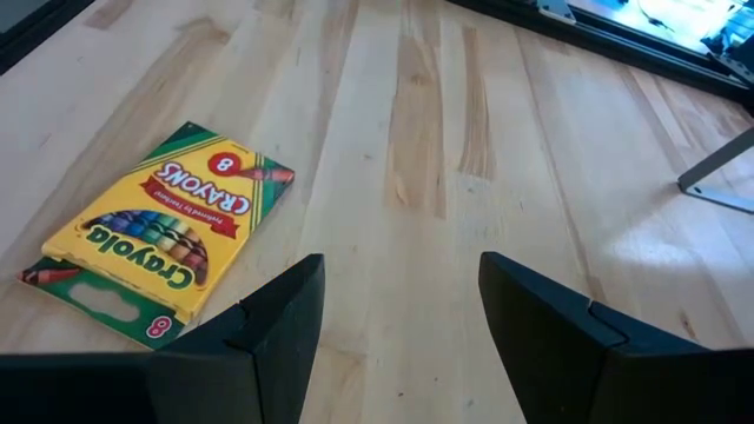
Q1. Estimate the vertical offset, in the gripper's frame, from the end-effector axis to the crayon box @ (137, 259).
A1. 2.4 centimeters down

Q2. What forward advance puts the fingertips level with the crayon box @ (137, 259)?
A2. about 5.4 centimeters

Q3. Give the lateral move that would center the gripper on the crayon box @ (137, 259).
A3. 11.6 centimeters to the left

